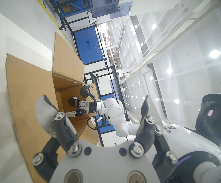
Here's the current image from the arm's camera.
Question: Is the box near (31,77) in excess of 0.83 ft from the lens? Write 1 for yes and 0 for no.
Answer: 0

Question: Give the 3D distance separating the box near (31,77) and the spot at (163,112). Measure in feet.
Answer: Best guess: 19.7 ft.

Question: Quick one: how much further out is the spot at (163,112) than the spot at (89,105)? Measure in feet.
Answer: Just about 14.5 ft.

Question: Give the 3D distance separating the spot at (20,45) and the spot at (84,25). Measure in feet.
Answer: It comes to 12.9 ft.

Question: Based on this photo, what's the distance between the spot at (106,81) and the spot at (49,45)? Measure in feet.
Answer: Best guess: 7.3 ft.

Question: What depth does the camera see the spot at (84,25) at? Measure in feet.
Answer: About 10.7 ft from the camera.

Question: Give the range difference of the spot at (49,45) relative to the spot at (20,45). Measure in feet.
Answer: Approximately 4.4 ft.

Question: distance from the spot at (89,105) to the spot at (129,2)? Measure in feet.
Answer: 12.1 ft or so.

